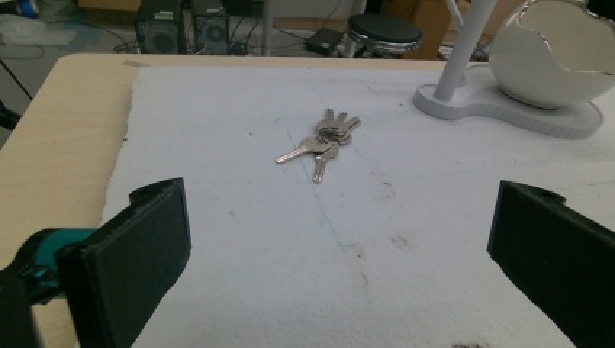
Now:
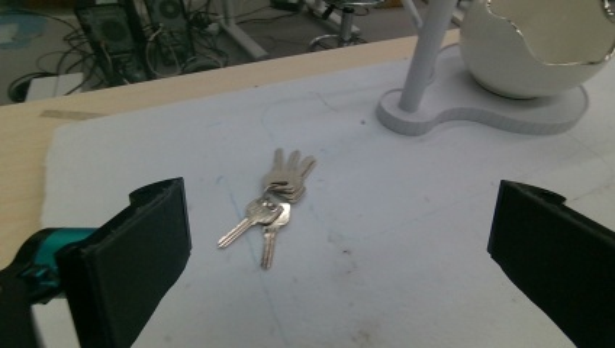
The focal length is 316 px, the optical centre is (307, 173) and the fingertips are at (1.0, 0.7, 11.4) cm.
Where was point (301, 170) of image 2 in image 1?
[348, 124]
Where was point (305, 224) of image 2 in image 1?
[351, 160]
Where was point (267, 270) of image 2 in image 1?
[318, 184]
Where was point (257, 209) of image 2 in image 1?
[310, 142]
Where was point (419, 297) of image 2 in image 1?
[451, 224]
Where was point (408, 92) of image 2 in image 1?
[442, 86]
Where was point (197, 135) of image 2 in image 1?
[258, 90]
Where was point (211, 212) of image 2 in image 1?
[270, 139]
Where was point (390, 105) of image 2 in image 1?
[426, 93]
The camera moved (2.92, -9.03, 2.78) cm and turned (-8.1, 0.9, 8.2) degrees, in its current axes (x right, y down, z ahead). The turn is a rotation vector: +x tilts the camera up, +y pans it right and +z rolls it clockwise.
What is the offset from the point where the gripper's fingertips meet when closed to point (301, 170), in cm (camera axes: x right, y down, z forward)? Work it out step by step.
In image 1: (348, 124)
Lens distortion: small
Corrected for the turn = (348, 124) rotated by (8.1, -0.9, -8.2) degrees = (333, 72)
Shift in y = 72 - 170 = -98 px
Pixels from centre = 72 - 173 = -101 px
Depth = (focal length * move down - pixels from centre * move ahead) / shift = (316 * (-9.03) - (-101) * 2.78) / (-98) = (-2853.48 - (-280.78)) / (-98) = -2572.7 / (-98) = 26.3 cm
Right of the camera = (x - centre x) * depth / focal length = (301 - 307) * 26.3 / 316 = -0.5 cm
Down from the camera = (y - centre y) * depth / focal length = (170 - 173) * 26.3 / 316 = -0.2 cm
From the fingertips = (right, down, depth) - fingertips = (-0.5, -0.2, 26.3) - (1.0, 0.7, 11.4) = (-1.5, -0.9, 14.9) cm
Would closing now pinch that exact spot? no
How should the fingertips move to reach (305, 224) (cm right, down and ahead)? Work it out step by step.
In image 1: (351, 160)
Lens distortion: small
Corrected for the turn = (351, 160) rotated by (8.1, -0.9, -8.2) degrees = (341, 109)
Shift in y = 109 - 224 = -115 px
Pixels from centre = 109 - 173 = -64 px
Depth = (focal length * move down - pixels from centre * move ahead) / shift = (316 * (-9.03) - (-64) * 2.78) / (-115) = (-2853.48 - (-177.92)) / (-115) = -2675.56 / (-115) = 23.3 cm
Right of the camera = (x - centre x) * depth / focal length = (305 - 307) * 23.3 / 316 = -0.1 cm
Down from the camera = (y - centre y) * depth / focal length = (224 - 173) * 23.3 / 316 = 3.8 cm
From the fingertips = (right, down, depth) - fingertips = (-0.1, 3.8, 23.3) - (1.0, 0.7, 11.4) = (-1.1, 3.1, 11.9) cm
Would closing now pinch that exact spot? no
